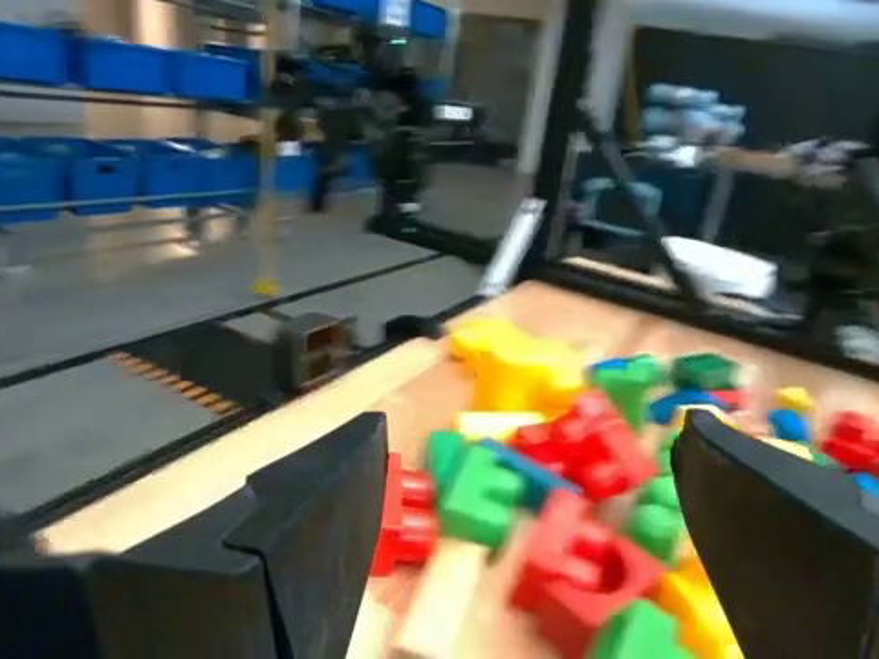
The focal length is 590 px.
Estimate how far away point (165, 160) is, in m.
3.047
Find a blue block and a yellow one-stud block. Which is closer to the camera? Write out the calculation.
Blue block: at (541, 478), depth ~ 35.0 cm
Yellow one-stud block: at (480, 423), depth ~ 39.6 cm
Comparison: 35.0 < 39.6
Answer: blue block
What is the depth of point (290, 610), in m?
0.064
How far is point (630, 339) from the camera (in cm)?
66.3
